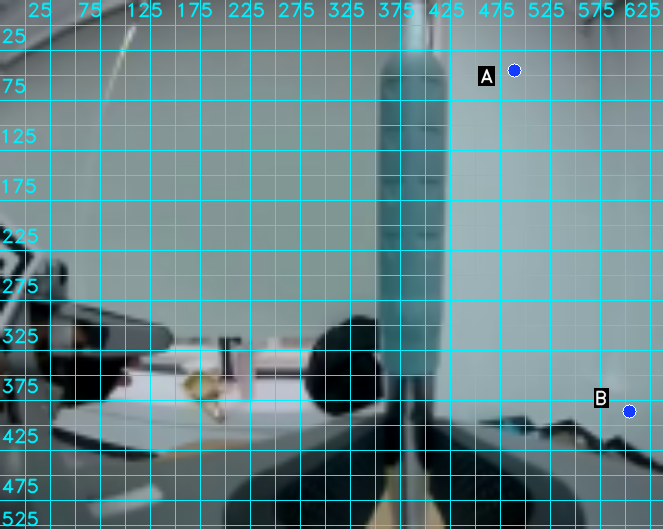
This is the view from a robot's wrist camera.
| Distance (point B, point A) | 1857 millimeters. |
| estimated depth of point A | 913 millimeters. |
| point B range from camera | 635 millimeters. |
